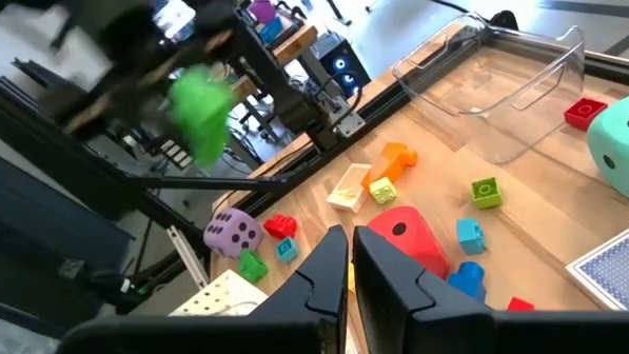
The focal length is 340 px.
Which way is the small yellow plastic block at pixel (381,189), left or right of the gripper jaws?

right

How far ahead, along the approach direction, is the small yellow plastic block at pixel (381,189) from the gripper fingers? Spell it out.

forty-one centimetres

